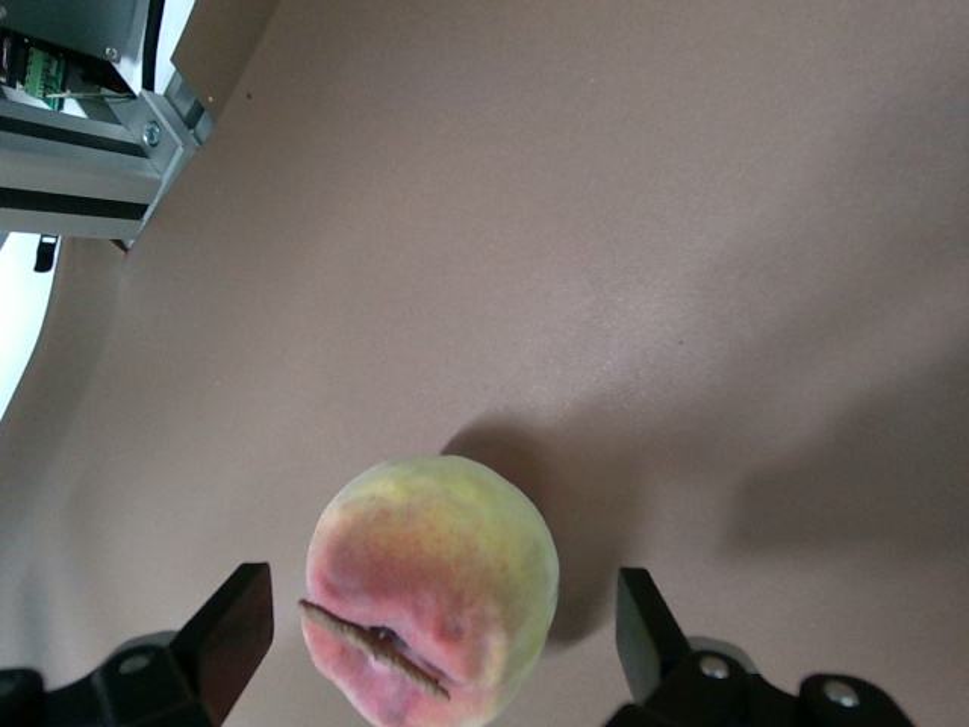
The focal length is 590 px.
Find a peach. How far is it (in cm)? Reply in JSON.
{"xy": [432, 564], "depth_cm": 15.2}
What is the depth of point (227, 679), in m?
0.124
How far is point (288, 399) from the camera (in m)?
0.265
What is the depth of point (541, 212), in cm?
19.7
